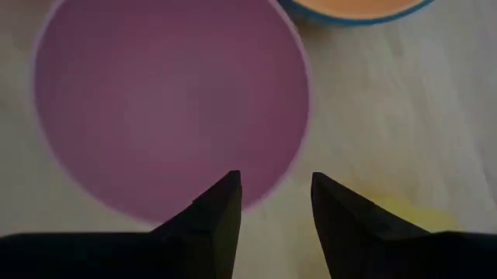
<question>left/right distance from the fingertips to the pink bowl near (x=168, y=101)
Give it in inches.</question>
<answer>About 3.0 in to the left, I think.</answer>
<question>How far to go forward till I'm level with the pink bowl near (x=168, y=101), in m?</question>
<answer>It's 0.103 m.</answer>
